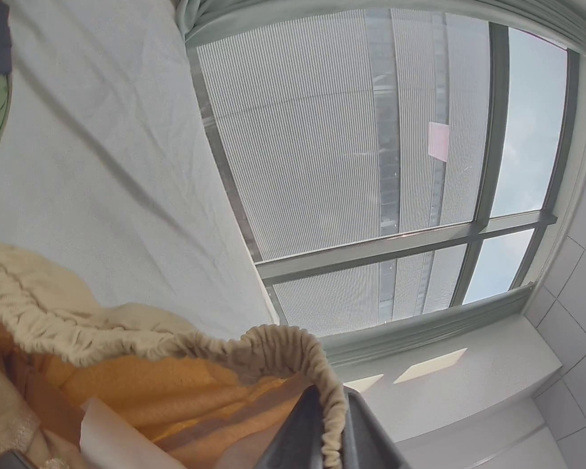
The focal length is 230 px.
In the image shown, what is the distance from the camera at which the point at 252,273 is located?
49.39 inches

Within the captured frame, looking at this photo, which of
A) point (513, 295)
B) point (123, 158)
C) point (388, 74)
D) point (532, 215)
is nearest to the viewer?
point (123, 158)

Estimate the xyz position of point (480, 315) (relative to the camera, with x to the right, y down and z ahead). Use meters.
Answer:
(1.821, 0.746, 1.722)

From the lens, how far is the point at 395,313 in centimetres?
174.2

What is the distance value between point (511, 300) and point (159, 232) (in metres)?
2.845

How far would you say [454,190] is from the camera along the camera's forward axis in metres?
1.352

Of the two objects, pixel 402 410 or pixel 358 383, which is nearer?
pixel 402 410

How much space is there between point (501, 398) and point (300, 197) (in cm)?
239.1

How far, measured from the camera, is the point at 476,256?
157.2 cm

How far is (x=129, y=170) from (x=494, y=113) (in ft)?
5.867

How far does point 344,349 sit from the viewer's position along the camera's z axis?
5.660 feet

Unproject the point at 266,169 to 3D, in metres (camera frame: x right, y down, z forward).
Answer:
(-0.143, -0.347, 1.252)

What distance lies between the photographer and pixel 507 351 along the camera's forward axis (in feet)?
4.985

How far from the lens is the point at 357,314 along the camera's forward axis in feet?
5.569

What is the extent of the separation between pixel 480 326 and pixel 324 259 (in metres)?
1.942

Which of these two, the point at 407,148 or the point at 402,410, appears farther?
the point at 402,410

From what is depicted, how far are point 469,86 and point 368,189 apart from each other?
0.883 metres

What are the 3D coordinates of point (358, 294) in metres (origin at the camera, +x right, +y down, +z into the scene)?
(0.464, 0.429, 1.587)

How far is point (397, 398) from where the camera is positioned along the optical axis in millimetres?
1544

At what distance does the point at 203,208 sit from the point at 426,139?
1.229 m

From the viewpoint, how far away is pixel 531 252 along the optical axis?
1605 mm

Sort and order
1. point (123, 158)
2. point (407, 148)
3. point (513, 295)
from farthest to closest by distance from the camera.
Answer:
point (513, 295) > point (407, 148) > point (123, 158)

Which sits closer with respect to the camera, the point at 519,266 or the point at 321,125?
the point at 321,125
